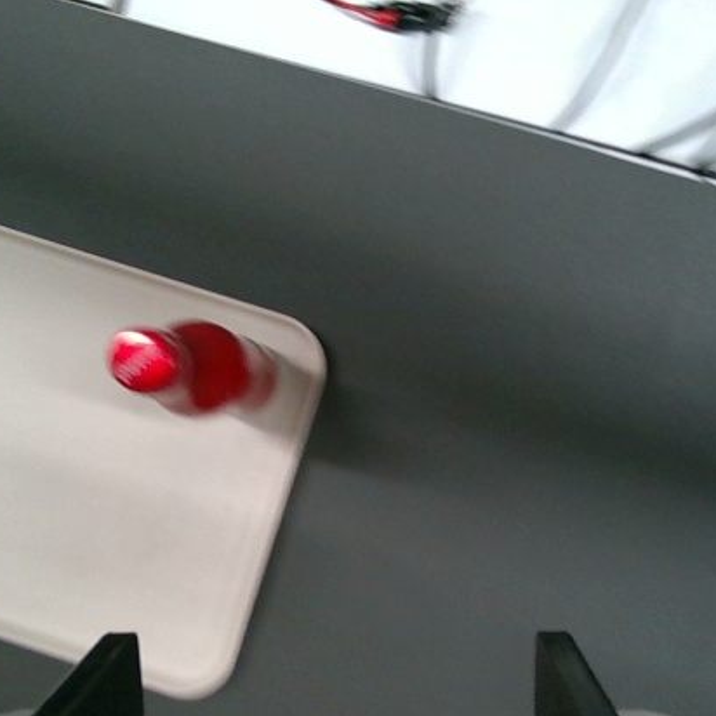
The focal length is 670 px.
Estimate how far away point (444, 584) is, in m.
0.464
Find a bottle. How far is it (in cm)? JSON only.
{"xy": [193, 365], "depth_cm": 30.8}
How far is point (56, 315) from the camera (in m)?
0.463
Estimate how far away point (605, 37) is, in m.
0.469
